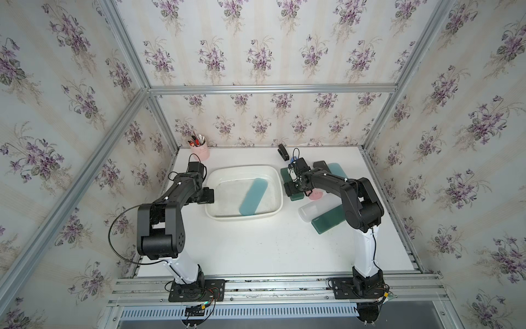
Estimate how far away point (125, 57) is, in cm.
82.0
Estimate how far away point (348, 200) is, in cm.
55.8
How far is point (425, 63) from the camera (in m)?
0.84
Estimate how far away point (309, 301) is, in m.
0.73
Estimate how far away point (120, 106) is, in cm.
81.5
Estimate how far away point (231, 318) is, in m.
0.70
